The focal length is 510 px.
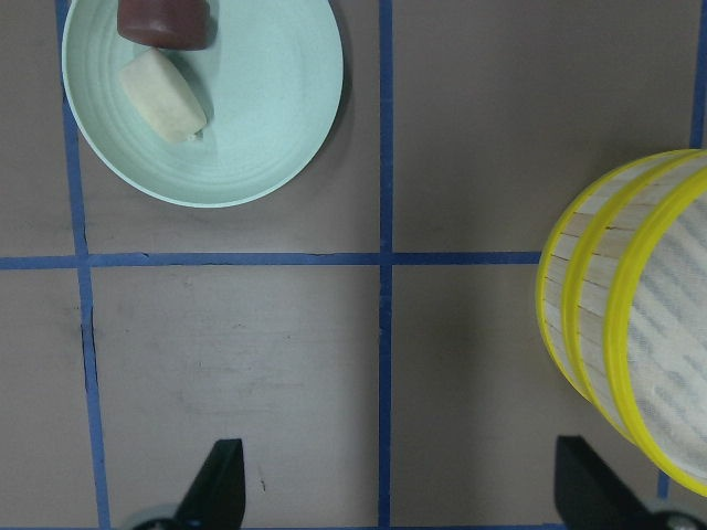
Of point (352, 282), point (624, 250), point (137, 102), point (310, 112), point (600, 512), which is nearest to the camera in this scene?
point (600, 512)

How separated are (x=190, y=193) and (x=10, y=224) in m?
0.150

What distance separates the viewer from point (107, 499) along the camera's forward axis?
0.435 meters

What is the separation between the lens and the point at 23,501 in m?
0.435

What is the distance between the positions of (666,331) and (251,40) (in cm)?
35.3

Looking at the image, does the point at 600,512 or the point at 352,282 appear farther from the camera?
the point at 352,282

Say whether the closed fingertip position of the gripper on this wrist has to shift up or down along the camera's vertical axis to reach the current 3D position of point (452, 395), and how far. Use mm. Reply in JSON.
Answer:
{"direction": "down", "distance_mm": 51}

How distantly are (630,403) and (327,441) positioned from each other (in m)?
0.236

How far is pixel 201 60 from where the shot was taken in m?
0.383

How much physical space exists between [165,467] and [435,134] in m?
0.354

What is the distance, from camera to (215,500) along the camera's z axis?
0.387ft

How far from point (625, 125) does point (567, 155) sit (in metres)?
0.050

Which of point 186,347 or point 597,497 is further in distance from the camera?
point 186,347

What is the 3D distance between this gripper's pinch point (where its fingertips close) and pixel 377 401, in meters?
0.270

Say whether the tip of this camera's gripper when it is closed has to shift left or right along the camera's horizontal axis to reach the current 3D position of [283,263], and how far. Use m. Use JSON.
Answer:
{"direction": "left", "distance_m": 0.072}

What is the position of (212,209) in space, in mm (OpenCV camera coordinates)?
(-114, -43, 401)

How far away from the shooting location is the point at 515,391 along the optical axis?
42.4cm

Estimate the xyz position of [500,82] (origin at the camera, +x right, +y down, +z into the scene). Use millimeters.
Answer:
(108, -138, 388)

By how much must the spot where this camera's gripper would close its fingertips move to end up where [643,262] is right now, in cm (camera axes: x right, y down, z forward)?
(14.6, -5.9, 12.3)

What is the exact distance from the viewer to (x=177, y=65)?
38.3cm

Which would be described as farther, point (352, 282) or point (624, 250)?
point (352, 282)

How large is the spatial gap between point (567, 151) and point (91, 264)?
0.385 meters

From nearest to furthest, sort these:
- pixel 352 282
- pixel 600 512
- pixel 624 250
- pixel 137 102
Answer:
1. pixel 600 512
2. pixel 624 250
3. pixel 137 102
4. pixel 352 282

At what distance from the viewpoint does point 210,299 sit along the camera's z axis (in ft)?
1.349

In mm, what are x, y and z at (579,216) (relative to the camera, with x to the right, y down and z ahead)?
(161, -34, 373)

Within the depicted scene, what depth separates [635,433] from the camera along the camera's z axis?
0.306m

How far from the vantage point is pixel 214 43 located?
0.382 metres
